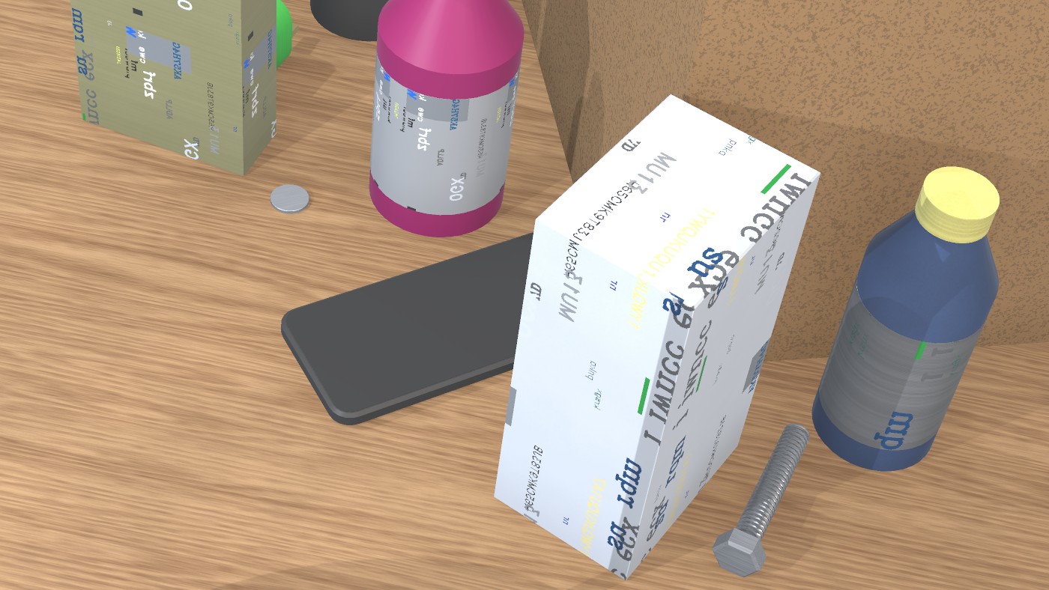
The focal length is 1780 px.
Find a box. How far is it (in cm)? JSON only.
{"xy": [647, 329], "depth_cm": 62.9}
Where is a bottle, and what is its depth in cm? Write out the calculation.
Position in the image: (910, 326)
Endpoints: (851, 291), (975, 343)
Apparent size = √((975 − 851)² + (343 − 291)²) = 134 px
Physical size ≈ 5.4 cm
Depth = focal length × physical size ÷ apparent size = 1780 × 5.4 ÷ 134 = 71.7 cm
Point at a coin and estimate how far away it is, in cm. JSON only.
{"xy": [289, 198], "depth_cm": 85.7}
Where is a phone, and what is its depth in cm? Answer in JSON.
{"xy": [413, 332], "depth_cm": 79.8}
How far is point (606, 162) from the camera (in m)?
0.65
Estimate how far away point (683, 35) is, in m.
0.69
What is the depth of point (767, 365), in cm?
81.8
